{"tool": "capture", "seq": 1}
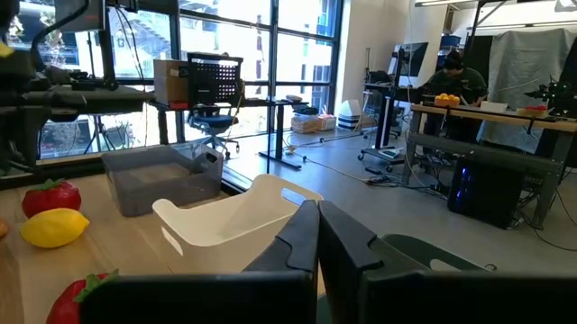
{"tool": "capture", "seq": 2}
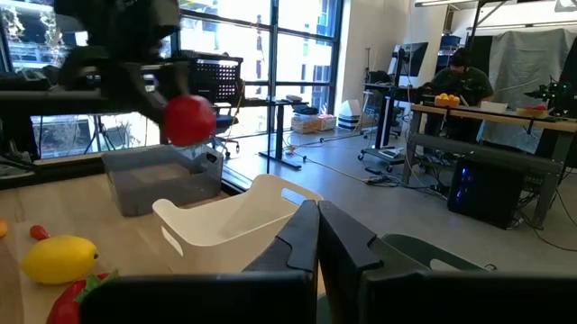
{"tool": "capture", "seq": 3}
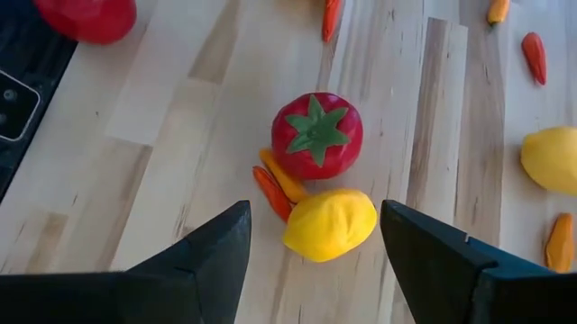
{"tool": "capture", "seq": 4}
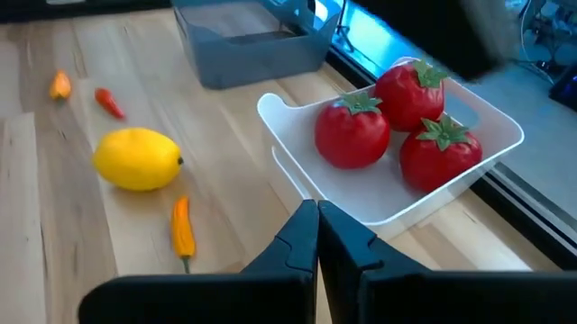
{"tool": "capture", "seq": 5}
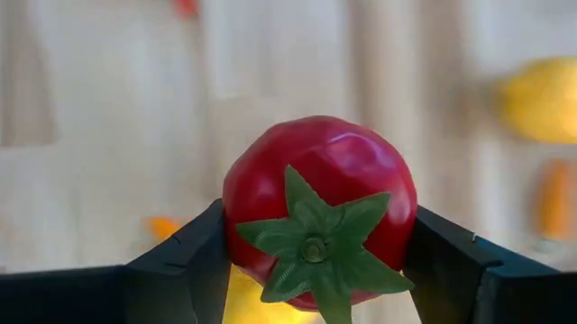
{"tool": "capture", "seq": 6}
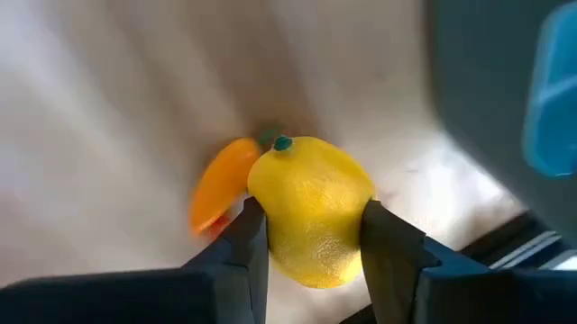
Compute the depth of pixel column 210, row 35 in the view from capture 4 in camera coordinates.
0.31 m
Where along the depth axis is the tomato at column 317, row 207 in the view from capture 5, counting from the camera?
0.08 m
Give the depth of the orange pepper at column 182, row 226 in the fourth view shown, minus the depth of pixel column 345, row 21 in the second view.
-4.58 m
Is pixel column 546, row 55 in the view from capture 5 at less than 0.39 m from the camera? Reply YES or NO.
YES
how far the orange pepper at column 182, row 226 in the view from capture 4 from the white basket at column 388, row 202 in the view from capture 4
0.18 m
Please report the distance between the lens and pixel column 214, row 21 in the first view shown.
3.54 m
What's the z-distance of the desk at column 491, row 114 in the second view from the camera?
2.21 m
